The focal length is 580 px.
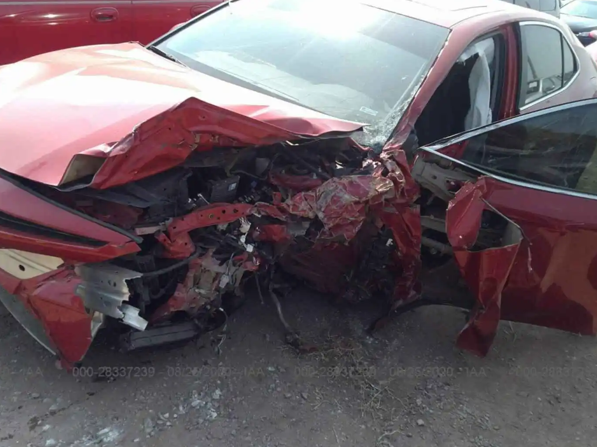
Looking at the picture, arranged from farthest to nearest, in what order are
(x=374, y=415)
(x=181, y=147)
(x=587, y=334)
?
(x=587, y=334)
(x=374, y=415)
(x=181, y=147)

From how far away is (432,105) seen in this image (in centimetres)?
314

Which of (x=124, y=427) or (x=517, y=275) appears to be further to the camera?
(x=517, y=275)

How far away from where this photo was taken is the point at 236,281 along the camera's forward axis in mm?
2711

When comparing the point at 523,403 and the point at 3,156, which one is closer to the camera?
the point at 3,156

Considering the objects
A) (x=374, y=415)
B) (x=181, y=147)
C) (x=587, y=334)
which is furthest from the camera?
(x=587, y=334)

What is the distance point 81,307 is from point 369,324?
1.69 metres

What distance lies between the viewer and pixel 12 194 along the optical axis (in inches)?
88.8

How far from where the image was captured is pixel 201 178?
2579mm

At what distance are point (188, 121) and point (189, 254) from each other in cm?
56

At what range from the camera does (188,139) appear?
2311 millimetres

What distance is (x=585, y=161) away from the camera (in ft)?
10.0

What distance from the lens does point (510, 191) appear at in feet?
9.80

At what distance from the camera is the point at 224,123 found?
2363mm

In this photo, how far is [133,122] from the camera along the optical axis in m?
2.29

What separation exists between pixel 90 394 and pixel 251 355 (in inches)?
31.1

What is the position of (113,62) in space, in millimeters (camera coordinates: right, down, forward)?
(-1002, -875, 3102)

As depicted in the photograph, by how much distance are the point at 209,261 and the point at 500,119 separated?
6.92 ft

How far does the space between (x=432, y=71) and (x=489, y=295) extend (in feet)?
4.03

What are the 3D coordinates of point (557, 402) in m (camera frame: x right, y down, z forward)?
(1.38, 0.96, 3.15)

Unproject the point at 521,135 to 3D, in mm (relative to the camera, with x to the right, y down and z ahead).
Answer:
(1159, -459, 3042)

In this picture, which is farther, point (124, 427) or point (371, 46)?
point (371, 46)

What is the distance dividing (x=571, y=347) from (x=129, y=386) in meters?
2.64
